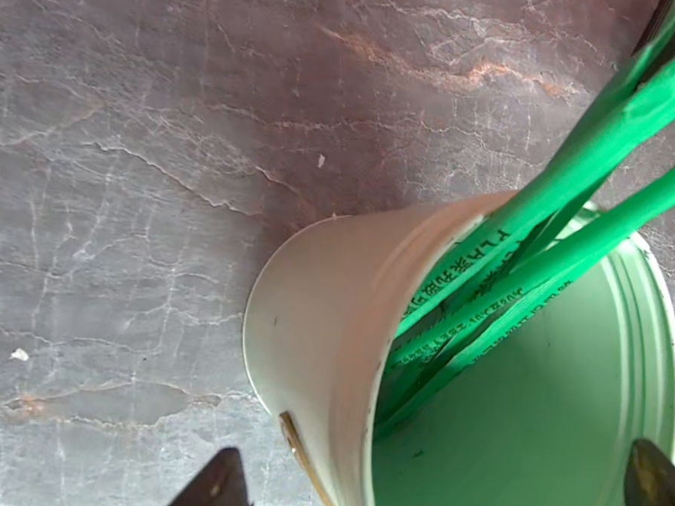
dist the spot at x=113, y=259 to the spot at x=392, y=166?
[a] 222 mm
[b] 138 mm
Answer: [b]
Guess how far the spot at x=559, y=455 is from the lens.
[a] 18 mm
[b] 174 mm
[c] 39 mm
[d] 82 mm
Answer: [b]
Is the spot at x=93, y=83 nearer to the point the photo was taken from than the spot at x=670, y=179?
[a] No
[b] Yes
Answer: [a]
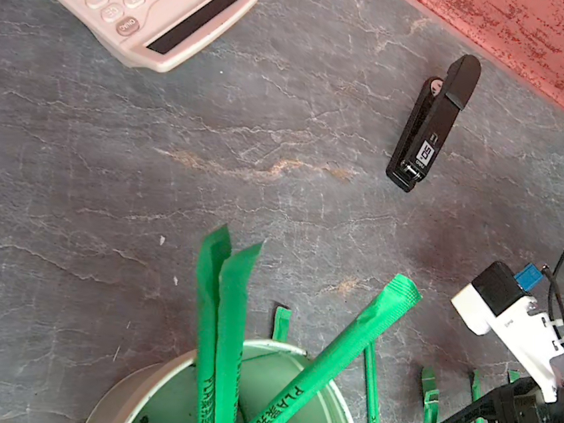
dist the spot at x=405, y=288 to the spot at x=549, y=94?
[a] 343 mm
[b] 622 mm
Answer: [b]
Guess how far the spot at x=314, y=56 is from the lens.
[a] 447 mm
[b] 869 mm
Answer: [a]
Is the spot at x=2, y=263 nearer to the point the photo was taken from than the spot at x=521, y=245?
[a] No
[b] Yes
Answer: [b]
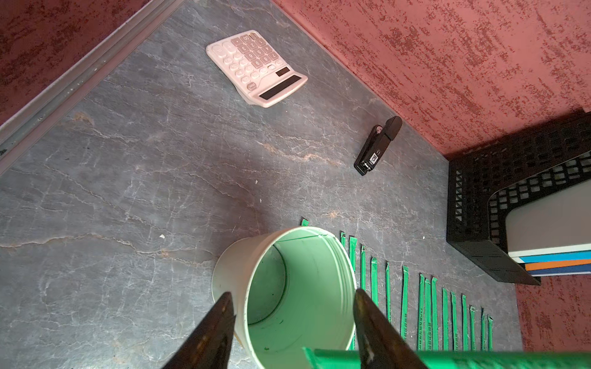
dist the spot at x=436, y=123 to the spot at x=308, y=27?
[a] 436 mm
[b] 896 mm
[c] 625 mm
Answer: [a]
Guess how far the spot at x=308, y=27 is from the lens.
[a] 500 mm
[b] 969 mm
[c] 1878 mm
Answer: [a]
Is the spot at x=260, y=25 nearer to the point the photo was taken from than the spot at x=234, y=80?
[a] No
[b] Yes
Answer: [a]
